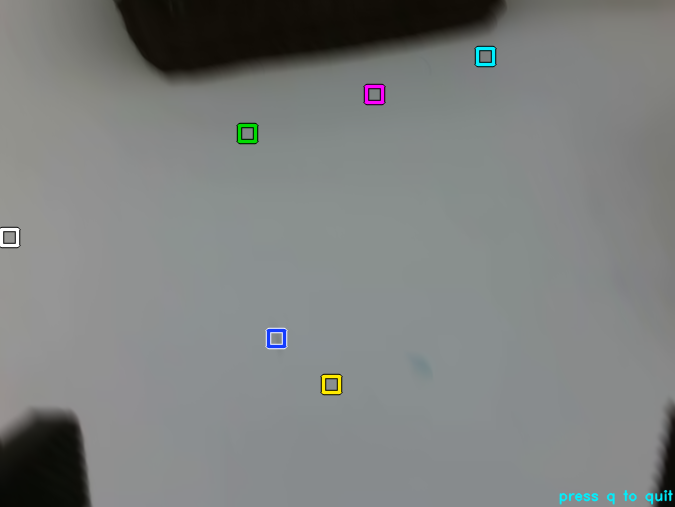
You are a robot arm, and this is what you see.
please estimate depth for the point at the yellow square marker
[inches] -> 16.3
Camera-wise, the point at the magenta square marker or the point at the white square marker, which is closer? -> point at the white square marker
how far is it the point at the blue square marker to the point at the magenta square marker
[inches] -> 7.3
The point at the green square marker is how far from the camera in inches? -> 20.0
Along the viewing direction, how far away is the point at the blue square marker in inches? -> 16.9
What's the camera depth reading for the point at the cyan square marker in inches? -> 22.1
